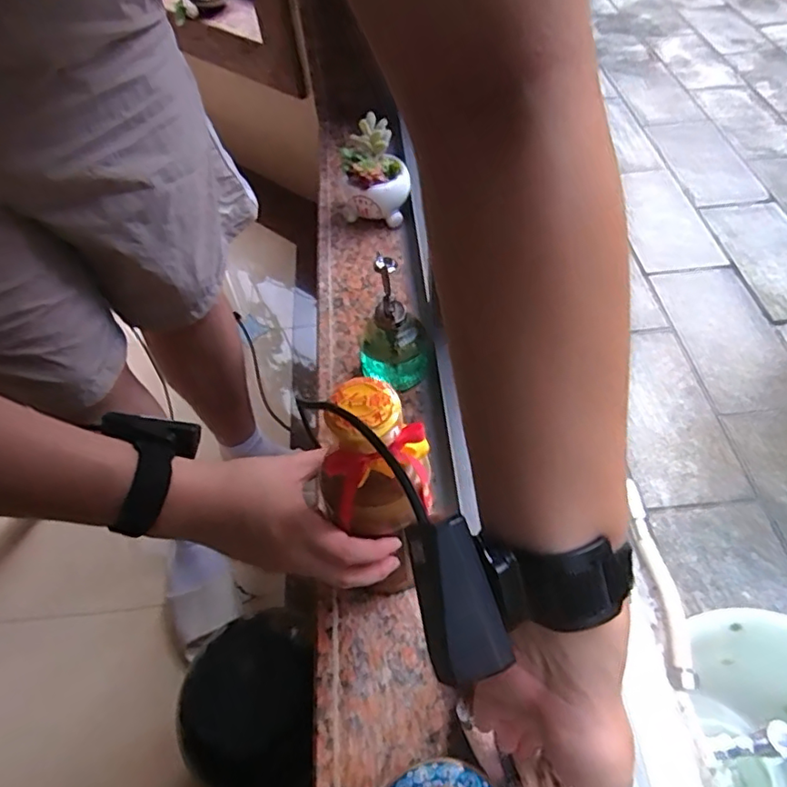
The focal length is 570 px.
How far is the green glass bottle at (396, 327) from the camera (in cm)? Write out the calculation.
Edges: (394, 259), (375, 379)
True size: about 13.0 cm
Apparent size = sqrt((394 - 375)^2 + (379 - 259)^2) = 121 px
Depth = focal length * true size / apparent size = 570 * 13.0 / 121 = 61.2 cm
